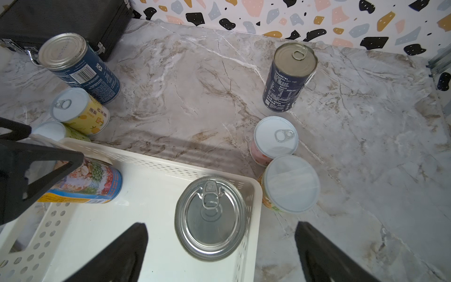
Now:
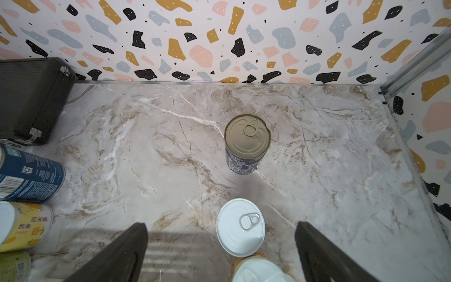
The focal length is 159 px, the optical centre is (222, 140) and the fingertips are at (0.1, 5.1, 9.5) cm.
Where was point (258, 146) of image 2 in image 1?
[305, 68]
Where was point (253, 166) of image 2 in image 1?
[292, 96]
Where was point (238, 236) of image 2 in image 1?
[272, 145]
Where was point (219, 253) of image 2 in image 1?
[247, 167]
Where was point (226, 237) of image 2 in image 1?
[262, 144]
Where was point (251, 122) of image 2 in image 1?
[299, 49]
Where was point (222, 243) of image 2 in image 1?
[258, 147]
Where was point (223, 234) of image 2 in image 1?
[259, 141]
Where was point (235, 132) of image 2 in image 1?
[284, 56]
